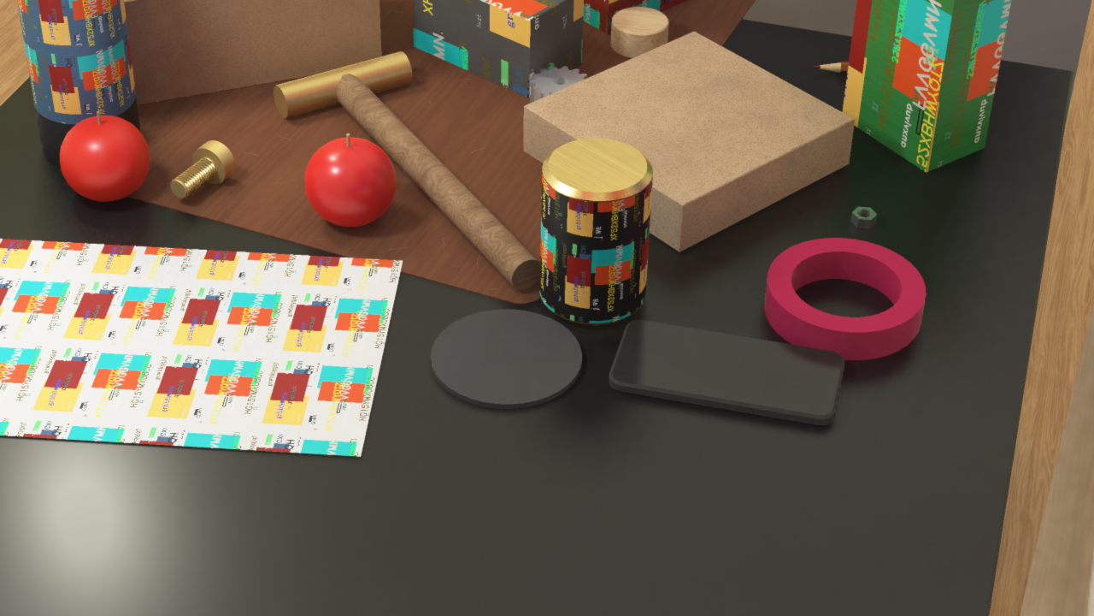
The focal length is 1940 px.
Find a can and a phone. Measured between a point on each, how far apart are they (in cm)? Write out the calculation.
Can: at (595, 230), depth ≈ 128.2 cm
Phone: at (728, 372), depth ≈ 128.6 cm
Offset in the image plane ≈ 12.9 cm
Depth offset = 128.6 - 128.2 = 0.4 cm
Straight-line distance = √(offset in the image plane² + depth offset²) = √(12.9² + 0.4²) = 12.9 cm
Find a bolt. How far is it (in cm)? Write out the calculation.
Position in the image: (205, 168)
Opposite edges: (174, 192), (229, 150)
Span in pixels = √((229 - 174)² + (192 - 150)²) = 69 px
Physical span ≈ 5.4 cm
Distance = focal length · physical span / span in pixels = 1940 · 5.4 / 69 = 151.8 cm
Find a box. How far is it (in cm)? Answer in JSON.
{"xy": [699, 133], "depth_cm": 145.6}
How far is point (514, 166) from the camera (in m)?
1.491
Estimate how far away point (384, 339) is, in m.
1.319
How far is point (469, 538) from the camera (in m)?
1.170
